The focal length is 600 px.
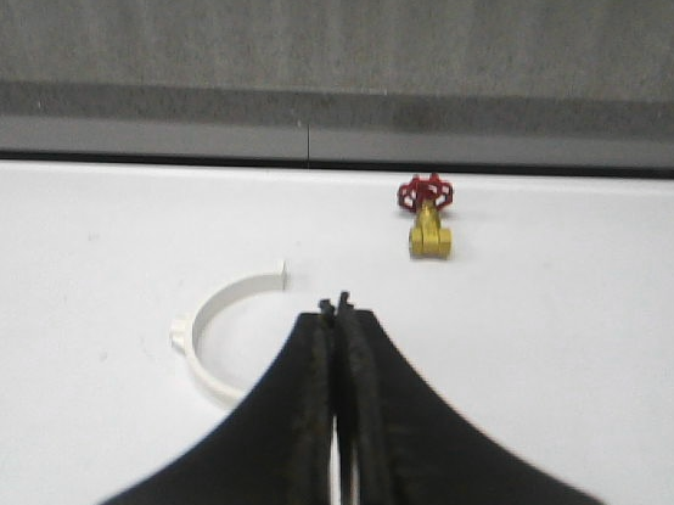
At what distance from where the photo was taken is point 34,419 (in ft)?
1.33

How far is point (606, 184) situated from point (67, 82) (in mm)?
540

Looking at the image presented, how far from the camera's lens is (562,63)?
0.54 metres

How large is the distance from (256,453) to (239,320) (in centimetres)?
40.4

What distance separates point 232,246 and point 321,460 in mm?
465

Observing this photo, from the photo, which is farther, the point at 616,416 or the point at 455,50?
the point at 455,50

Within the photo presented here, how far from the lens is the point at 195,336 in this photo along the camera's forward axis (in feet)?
1.47

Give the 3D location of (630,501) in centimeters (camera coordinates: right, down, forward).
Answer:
(17.4, 14.7, 36.7)

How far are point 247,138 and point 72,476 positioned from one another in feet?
1.13

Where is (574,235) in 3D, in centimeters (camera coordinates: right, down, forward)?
(21.5, -1.6, 54.4)

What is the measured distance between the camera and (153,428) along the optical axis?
0.40 meters

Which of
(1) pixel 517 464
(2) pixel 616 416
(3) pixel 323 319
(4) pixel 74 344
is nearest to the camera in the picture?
(1) pixel 517 464

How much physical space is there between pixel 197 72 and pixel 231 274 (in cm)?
20.0

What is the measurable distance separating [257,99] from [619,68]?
0.34m

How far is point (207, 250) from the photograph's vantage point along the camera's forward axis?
20.74 inches

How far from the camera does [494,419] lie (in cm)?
40.8

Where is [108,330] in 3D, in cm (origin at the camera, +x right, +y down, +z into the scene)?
(-17.4, 5.9, 46.1)

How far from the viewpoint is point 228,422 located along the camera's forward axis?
81 mm

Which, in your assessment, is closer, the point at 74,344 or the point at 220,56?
the point at 74,344

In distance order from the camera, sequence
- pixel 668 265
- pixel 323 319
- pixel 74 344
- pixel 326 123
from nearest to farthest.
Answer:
pixel 323 319
pixel 74 344
pixel 668 265
pixel 326 123

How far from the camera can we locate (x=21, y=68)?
0.56 metres

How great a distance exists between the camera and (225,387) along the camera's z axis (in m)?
0.41

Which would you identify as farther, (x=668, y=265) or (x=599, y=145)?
(x=599, y=145)
